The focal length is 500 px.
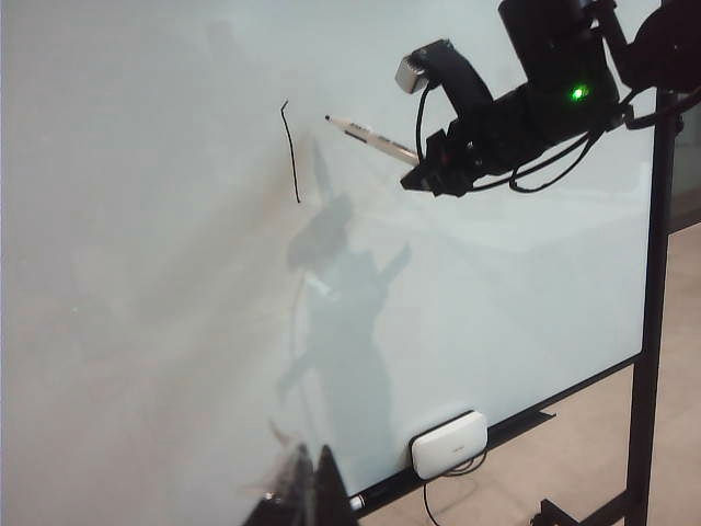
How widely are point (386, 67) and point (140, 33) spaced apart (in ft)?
0.852

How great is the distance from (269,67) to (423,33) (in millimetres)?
197

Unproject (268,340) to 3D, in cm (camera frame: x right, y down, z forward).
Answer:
(-10.6, 8.9, 58.0)

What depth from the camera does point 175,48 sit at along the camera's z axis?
18.39 inches

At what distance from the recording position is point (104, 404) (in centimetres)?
50.8

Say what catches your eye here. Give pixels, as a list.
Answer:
- marker pen (370, 136)

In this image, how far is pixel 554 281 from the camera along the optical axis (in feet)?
2.626

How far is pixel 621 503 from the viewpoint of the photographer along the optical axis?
106.8 centimetres

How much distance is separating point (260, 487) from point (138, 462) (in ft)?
0.501

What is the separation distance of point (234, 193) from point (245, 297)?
116mm

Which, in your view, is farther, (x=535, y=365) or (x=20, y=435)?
(x=535, y=365)

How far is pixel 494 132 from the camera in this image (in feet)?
1.334

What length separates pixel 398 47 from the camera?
0.576 m

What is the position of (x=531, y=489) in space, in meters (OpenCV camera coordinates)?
(0.532, 0.697, 1.548)

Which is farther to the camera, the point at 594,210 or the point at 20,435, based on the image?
the point at 594,210

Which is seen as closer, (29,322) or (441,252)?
(29,322)

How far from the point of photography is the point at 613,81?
1.172 feet

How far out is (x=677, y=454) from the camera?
160.6 centimetres
